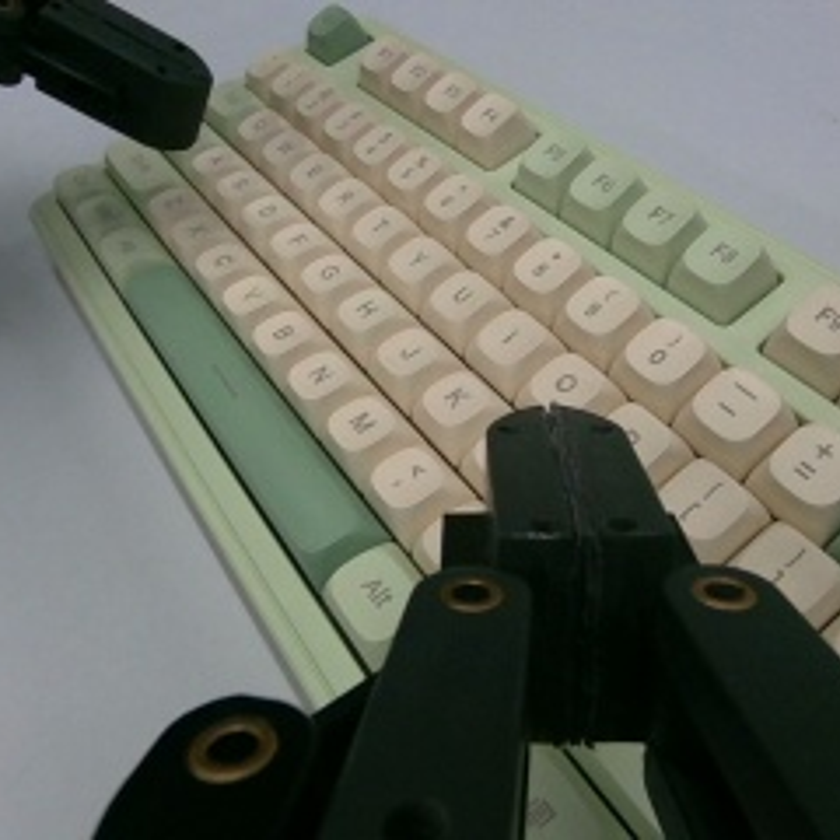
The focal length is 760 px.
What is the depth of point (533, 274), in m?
0.18
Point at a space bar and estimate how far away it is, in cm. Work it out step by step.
Position in the image: (320, 516)
Edges: (217, 439), (278, 398)
Size in pixels = √((278 − 217)² + (439 − 398)²) = 73 px
Actual size ≈ 1.6 cm
Depth = focal length × actual size / size in pixels = 760 × 1.6 / 73 = 16.7 cm
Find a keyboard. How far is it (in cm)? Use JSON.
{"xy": [397, 267], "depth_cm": 19.2}
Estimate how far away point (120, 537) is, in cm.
19.2
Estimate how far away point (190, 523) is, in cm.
19.1
